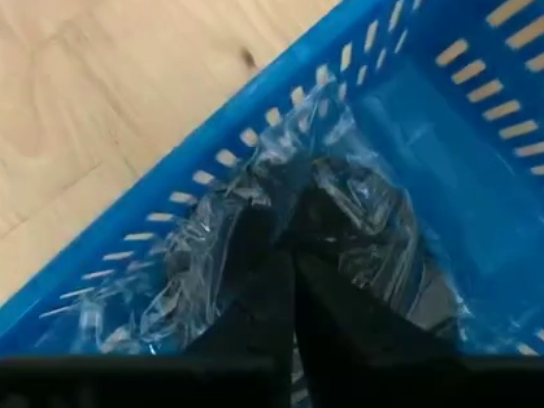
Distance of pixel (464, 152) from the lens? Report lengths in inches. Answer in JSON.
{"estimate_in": 5.4}
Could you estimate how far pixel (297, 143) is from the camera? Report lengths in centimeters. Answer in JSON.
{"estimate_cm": 12.6}
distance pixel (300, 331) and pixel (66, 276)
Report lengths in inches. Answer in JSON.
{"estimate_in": 2.1}
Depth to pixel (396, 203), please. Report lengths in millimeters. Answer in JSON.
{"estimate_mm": 133}
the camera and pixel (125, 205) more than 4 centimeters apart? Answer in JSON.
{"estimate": true}
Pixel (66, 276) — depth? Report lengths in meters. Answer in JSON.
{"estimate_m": 0.092}
